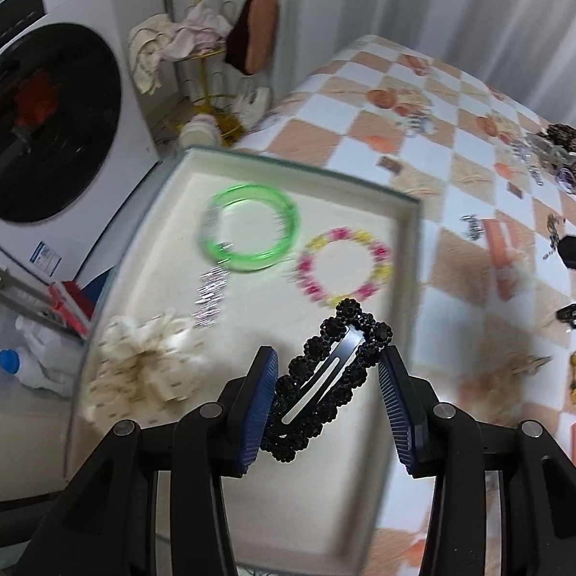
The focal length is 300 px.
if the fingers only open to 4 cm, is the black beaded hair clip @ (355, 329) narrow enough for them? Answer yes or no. Yes.
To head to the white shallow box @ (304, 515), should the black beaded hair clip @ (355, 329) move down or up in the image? Down.
